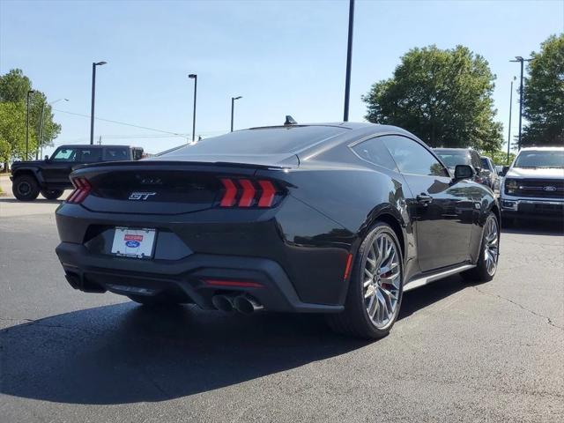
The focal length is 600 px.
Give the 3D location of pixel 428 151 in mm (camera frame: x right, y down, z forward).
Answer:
(1283, -528, 5277)

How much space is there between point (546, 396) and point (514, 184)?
980cm

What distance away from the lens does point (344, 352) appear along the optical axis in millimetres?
3727

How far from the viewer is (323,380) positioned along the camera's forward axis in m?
3.24

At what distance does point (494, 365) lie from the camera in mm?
3537

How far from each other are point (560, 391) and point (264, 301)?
1.61m

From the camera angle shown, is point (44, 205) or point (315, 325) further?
point (44, 205)

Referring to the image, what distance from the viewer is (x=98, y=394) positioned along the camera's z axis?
3002 mm

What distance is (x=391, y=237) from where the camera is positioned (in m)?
4.11

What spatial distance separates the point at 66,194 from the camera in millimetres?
23703

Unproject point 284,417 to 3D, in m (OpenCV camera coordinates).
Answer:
(0.01, 0.94, 2.77)

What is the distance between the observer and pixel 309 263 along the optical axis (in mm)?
3414

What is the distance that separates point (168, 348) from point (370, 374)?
1.28m

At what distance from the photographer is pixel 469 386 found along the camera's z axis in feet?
10.5

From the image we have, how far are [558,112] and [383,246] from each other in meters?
47.4

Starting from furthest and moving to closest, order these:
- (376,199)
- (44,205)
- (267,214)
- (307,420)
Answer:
1. (44,205)
2. (376,199)
3. (267,214)
4. (307,420)

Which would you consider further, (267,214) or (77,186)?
(77,186)

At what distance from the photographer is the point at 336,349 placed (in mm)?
3797

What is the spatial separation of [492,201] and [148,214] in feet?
13.2

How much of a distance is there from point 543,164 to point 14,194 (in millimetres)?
15411

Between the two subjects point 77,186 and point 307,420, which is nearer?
point 307,420

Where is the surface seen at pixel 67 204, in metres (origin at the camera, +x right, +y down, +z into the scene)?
(-1.41, -0.05, 3.97)

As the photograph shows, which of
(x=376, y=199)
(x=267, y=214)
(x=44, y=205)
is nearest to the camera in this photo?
(x=267, y=214)
